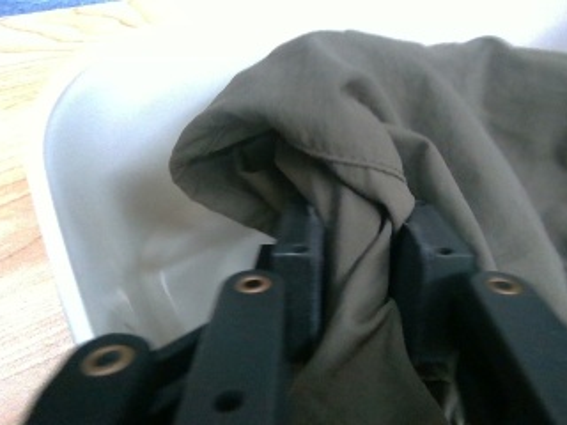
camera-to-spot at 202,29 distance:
11 centimeters
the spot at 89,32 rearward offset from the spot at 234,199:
11 centimeters
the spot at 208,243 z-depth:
18 centimeters
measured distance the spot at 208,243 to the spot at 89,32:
15 centimeters
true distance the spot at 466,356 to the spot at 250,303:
4 centimeters
